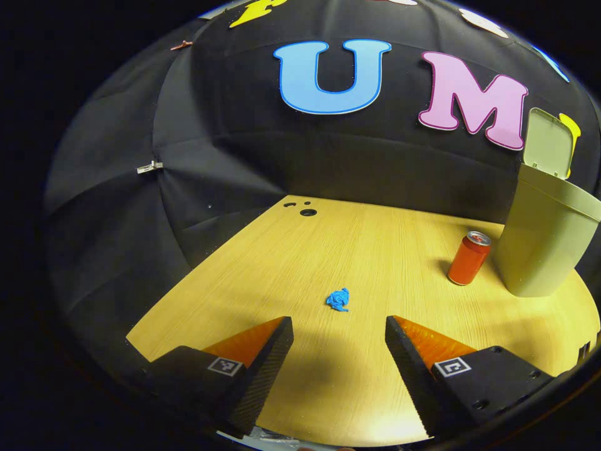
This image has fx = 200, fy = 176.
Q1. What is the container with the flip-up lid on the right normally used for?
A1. It looks like a bin, which is normally used for holding rubbish.

Q2. I'd like the distance from the camera to the surface at column 261, row 187. Tell me briefly.
A2. 740mm.

Q3. Can you tell how far the surface at column 496, row 272 is from the camera? Tell me briefly.
A3. 296mm, roughly.

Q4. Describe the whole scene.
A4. A light wooden tabletop stands in front of black fabric decorated with large colourful letters. On the table are a small crumpled blue item, a red can and a greenish-beige bin with its lid open. Two dark gripper fingers with orange parts reach in from the bottom.

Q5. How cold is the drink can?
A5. The photo can't show its temperature.

Q6. I need to know which of the surface at column 406, row 203 and the orange pop can located at column 468, row 258 is farther from the camera. Tell me briefly.
A6. The surface at column 406, row 203, by depth.

Q7. Next: the small blue crumpled paper located at column 339, row 300 or the wooden desktop located at column 335, row 250, which is closer to the camera? Answer in a sentence.
A7. The small blue crumpled paper is closer to the camera.

